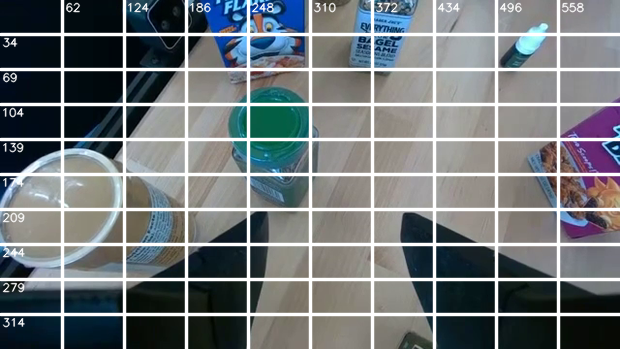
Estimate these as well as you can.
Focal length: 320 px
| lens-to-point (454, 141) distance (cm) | 27.9 |
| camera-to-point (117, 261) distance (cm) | 16.5 |
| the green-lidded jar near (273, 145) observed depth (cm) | 16.2 |
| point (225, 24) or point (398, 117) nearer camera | point (225, 24) |
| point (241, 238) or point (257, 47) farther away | point (257, 47) |
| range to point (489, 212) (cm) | 25.7 |
